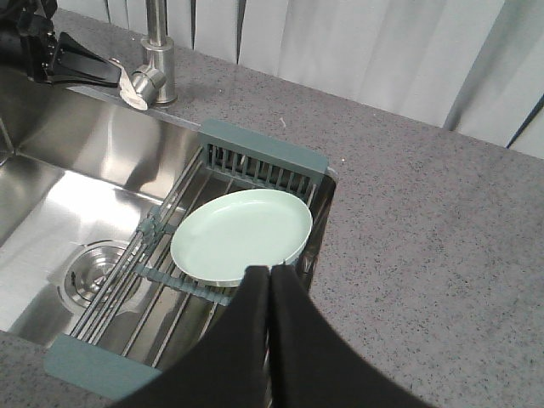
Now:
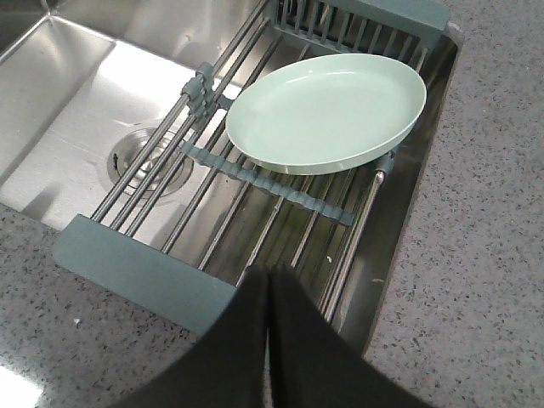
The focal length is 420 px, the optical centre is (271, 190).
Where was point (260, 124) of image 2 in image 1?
[197, 245]
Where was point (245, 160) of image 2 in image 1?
[185, 275]
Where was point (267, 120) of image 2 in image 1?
[202, 241]
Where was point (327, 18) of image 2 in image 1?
[245, 162]
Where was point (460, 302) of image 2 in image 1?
hidden
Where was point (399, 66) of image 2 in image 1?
[295, 200]
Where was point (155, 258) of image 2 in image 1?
[121, 362]
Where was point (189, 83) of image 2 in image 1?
[143, 223]
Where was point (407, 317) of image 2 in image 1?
hidden
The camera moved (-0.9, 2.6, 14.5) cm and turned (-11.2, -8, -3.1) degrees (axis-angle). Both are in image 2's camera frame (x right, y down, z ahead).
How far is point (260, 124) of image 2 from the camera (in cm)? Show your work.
Same point in image 1: (197, 245)
Lens distortion: small
With the camera's turn undone = (197, 245) rotated by (11.2, 8, 3.1) degrees = (256, 160)
Disparity in y = 160 − 124 = 36 px
Pixels from centre = 160 − 190 = -30 px
Depth = (focal length × move down − pixels from centre × move ahead) / disparity = (420 × 2.6 − (-30) × 14.5) / 36 = (1092 − (-435)) / 36 = 1527 / 36 = 42.4 cm
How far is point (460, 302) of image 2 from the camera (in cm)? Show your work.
Same point in image 1: hidden, so can't triangulate
Depth by eye ≈ 27.8 cm
